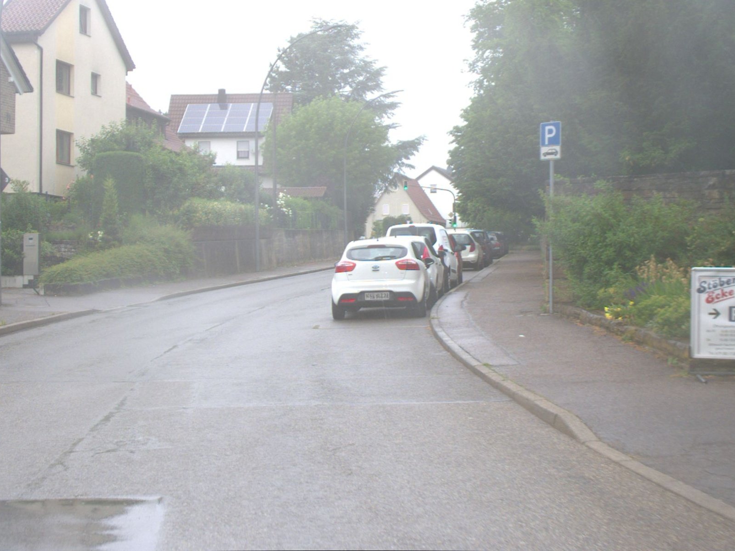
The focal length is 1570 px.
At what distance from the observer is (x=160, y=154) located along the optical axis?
60626 millimetres

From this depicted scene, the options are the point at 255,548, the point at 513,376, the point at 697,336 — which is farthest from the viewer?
the point at 697,336

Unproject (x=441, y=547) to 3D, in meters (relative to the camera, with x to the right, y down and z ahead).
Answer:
(0.37, 1.35, 7.89)

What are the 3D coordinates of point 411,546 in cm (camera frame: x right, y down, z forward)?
(22, 135, 792)

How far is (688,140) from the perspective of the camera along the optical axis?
92.1 ft

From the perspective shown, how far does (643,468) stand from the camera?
10324mm

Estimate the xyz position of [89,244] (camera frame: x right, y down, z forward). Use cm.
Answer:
(-912, -102, 5149)

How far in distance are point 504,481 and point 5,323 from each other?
59.1 ft

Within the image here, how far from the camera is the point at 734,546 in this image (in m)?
7.86

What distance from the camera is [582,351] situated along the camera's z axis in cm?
1860

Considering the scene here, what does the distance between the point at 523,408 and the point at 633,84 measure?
49.9ft

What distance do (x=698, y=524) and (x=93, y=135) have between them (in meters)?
58.5

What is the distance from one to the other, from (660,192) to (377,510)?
17223mm

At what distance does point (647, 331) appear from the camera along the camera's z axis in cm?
1924

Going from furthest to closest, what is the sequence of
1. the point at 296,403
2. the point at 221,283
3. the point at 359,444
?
the point at 221,283 > the point at 296,403 > the point at 359,444

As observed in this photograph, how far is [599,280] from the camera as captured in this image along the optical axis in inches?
951

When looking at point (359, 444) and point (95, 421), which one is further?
point (95, 421)

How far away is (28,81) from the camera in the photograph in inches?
2066

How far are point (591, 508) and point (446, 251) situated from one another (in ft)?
81.6

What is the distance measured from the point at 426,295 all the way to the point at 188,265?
76.3 feet

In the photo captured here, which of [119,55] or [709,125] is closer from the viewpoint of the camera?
[709,125]

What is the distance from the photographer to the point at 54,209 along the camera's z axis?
49845 mm

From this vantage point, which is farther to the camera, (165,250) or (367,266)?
(165,250)
